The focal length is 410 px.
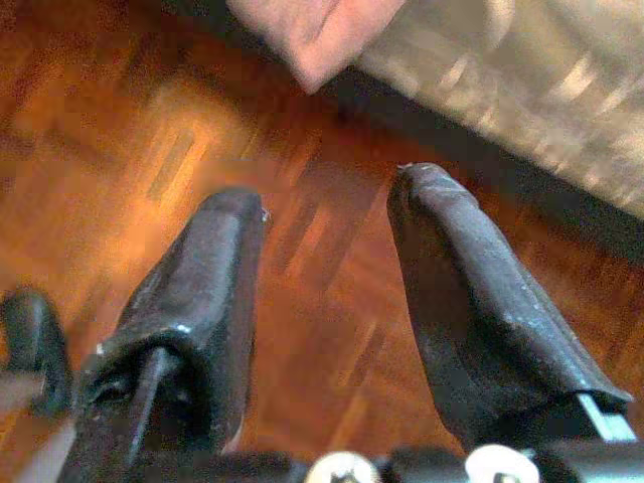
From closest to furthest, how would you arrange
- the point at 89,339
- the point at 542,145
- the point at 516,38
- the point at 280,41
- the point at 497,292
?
the point at 497,292 → the point at 516,38 → the point at 280,41 → the point at 542,145 → the point at 89,339

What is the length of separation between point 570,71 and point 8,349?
80.0cm

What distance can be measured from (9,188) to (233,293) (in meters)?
0.76

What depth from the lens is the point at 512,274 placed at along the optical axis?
61 mm

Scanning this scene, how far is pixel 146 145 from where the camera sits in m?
0.66

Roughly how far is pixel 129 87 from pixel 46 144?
0.528ft

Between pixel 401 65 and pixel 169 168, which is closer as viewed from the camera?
pixel 401 65

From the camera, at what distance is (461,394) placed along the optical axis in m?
0.07

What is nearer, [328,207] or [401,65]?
[401,65]

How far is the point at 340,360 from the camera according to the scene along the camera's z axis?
2.281 feet

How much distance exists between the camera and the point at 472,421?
6.5 cm

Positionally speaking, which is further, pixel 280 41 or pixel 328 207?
pixel 328 207

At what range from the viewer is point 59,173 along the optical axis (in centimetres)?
64.7

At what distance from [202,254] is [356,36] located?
400mm

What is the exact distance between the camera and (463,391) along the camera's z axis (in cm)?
6.6

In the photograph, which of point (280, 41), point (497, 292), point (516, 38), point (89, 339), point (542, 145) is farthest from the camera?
point (89, 339)

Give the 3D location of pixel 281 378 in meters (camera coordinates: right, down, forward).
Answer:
(-0.064, 0.240, 0.684)

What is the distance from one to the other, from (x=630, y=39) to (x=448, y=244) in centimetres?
39.4

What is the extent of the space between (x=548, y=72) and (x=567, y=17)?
58 mm

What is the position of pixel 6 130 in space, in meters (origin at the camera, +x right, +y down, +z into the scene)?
(-0.502, -0.174, 0.645)

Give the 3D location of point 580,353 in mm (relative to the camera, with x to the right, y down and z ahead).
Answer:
(39, 17, 59)

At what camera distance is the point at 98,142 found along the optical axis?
2.149 feet

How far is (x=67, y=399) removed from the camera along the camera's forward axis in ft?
2.05
